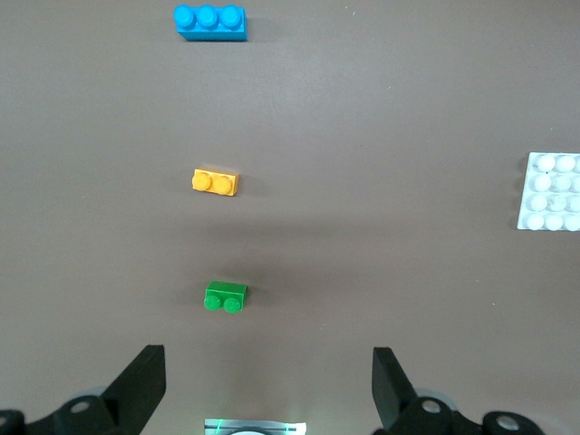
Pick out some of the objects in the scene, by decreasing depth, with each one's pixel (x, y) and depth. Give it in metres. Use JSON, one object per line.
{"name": "green toy brick", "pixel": [231, 296], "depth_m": 0.576}
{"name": "yellow toy brick", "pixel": [205, 179], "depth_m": 0.530}
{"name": "blue toy brick", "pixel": [204, 23], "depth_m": 0.474}

